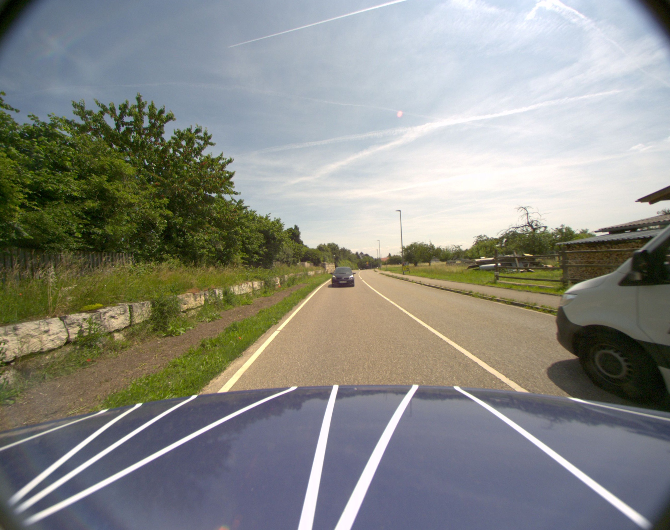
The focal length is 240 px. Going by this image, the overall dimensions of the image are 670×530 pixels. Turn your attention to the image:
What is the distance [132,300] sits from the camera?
20.0ft

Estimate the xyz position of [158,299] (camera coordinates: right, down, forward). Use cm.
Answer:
(-466, 82, 617)

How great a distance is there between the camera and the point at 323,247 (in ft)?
192

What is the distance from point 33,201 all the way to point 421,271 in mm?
30586

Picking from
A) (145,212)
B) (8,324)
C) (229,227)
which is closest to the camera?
(8,324)

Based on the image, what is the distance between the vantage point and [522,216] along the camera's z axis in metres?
26.4

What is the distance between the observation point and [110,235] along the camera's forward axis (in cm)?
700

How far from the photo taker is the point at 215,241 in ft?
37.5

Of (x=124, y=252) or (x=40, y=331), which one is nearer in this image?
(x=40, y=331)

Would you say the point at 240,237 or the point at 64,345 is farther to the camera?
the point at 240,237

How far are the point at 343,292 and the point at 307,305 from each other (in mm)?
5012

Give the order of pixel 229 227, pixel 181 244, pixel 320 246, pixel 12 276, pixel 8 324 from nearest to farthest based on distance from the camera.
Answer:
pixel 8 324 < pixel 12 276 < pixel 181 244 < pixel 229 227 < pixel 320 246

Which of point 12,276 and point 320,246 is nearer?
point 12,276

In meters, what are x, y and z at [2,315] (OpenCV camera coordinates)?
(-5.57, 0.79, 3.93)

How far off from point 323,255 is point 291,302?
4435 cm

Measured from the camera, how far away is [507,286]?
1148 cm

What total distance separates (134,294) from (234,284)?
5028mm

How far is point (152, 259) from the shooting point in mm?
9359

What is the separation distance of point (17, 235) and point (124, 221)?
2.52m

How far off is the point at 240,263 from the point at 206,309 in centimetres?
700

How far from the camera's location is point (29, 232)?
5349mm

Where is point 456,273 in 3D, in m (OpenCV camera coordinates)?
(11.39, 0.53, 22.29)

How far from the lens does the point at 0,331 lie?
3650mm
